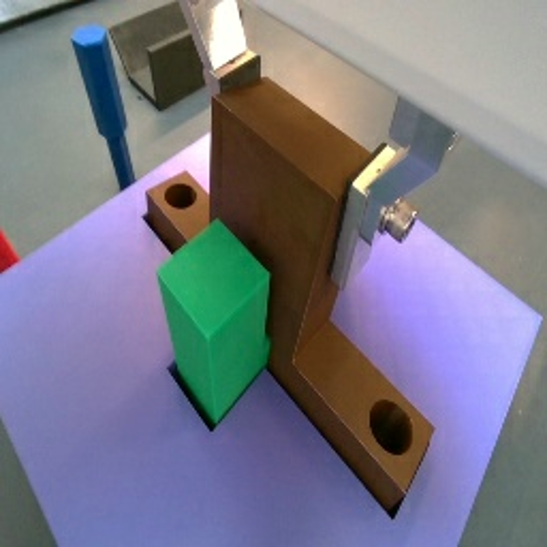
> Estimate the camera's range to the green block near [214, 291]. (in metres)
0.120 metres
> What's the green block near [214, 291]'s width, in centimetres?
3.8 centimetres
